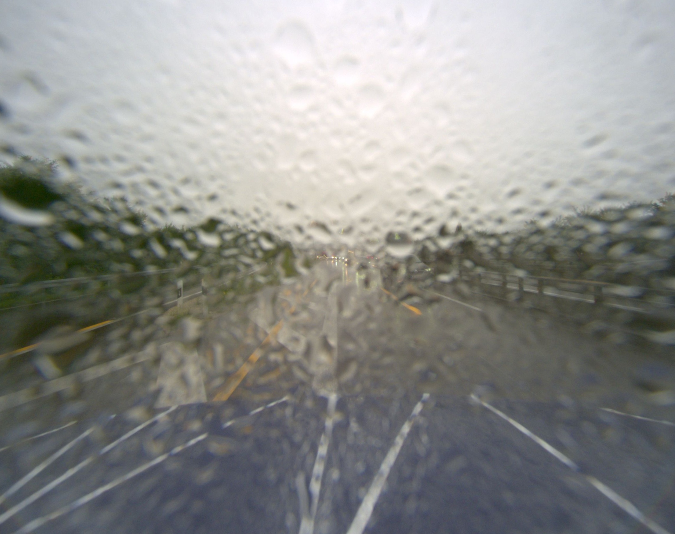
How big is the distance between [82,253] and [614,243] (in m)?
58.2

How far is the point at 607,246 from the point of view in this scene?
1480 inches

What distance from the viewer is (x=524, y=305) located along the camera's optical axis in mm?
7562

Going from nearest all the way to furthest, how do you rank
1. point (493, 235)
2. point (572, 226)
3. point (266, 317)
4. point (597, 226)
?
point (266, 317) → point (597, 226) → point (572, 226) → point (493, 235)

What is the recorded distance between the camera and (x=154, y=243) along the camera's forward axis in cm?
2736

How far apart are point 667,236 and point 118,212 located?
57.1 m

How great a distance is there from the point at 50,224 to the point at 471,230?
270 feet

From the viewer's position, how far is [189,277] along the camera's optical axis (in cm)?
2657

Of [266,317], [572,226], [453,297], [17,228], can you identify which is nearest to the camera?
[266,317]

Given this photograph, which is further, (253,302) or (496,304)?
(253,302)

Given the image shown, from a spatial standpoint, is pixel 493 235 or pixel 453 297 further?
pixel 493 235

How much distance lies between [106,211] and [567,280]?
30870 mm

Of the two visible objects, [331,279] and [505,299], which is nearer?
[505,299]

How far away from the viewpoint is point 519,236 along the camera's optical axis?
57411 millimetres

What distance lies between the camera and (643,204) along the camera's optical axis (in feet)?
113

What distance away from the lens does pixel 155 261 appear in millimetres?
27398

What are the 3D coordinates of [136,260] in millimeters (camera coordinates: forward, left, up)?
(24248, 18266, 614)

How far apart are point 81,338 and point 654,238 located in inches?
2028

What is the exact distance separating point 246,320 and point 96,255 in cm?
2105

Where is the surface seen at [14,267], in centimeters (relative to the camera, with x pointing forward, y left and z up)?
(1330, 1610, -4)

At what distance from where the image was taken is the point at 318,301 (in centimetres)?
976

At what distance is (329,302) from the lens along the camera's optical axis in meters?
9.57

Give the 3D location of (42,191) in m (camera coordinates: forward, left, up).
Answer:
(16.18, 18.03, 4.63)
